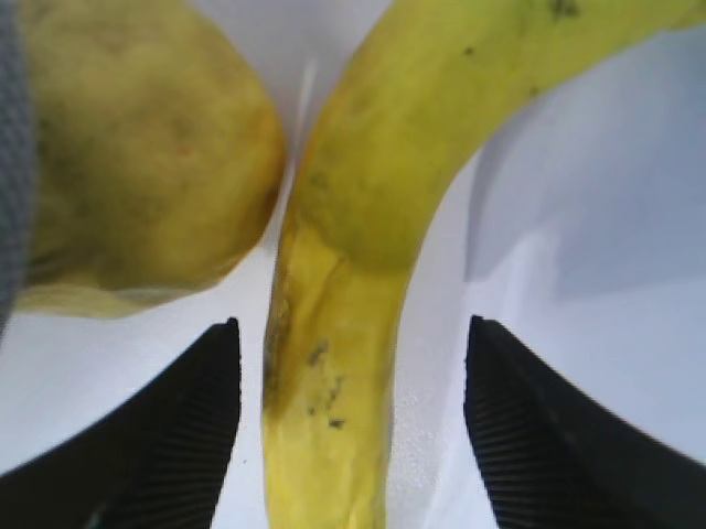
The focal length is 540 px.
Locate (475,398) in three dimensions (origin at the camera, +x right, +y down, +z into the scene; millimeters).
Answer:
(25, 32, 111)

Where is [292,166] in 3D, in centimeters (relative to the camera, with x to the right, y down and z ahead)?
(-1.7, -2.1, 14.5)

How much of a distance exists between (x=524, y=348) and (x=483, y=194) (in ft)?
0.156

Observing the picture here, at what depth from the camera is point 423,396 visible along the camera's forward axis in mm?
156

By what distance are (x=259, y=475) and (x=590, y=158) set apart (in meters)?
0.135

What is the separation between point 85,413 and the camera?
0.176 metres

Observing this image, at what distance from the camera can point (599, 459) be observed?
0.069 meters

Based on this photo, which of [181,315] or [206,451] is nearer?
[206,451]

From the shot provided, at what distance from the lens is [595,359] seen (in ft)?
0.477

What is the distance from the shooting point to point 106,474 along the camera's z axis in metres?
0.066

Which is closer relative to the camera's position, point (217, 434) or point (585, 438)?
point (585, 438)

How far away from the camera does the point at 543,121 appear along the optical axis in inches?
5.17

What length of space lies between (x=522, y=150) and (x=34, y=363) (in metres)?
0.160

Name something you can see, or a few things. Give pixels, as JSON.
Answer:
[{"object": "banana", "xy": [365, 219]}, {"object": "pear", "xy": [132, 165]}]

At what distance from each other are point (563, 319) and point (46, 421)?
6.48 inches

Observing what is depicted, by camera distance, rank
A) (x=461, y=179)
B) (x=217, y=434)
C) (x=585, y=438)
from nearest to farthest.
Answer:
(x=585, y=438)
(x=217, y=434)
(x=461, y=179)

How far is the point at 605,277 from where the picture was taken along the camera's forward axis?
5.48 inches

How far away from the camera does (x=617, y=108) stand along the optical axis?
0.128m
